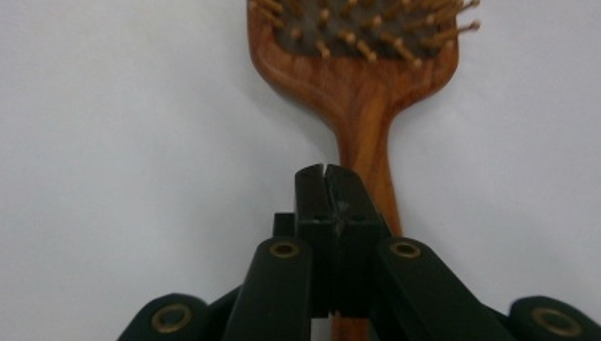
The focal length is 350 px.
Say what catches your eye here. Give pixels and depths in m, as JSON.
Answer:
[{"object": "hairbrush", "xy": [359, 90], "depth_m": 0.107}]

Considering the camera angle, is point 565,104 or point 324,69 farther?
point 565,104

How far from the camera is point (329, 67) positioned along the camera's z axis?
10.8 centimetres

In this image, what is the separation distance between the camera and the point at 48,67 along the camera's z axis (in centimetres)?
12.6

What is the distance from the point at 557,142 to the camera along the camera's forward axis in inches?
5.93

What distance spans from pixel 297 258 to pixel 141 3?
0.414 feet

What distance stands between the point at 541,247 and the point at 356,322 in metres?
0.10

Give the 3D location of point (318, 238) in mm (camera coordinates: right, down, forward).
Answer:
(4, 15, 76)

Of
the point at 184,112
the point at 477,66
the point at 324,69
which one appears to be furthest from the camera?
the point at 477,66

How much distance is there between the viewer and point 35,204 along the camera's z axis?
11.5cm

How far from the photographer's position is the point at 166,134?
127 millimetres

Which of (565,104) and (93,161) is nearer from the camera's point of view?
(93,161)

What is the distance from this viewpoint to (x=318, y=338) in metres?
0.10

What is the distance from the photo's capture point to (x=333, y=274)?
0.08m

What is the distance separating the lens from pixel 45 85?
12.4 centimetres

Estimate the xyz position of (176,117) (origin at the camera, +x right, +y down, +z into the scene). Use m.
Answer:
(-0.047, -0.020, 0.129)

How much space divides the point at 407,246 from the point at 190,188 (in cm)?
8.1

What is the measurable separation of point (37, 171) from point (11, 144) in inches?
0.54
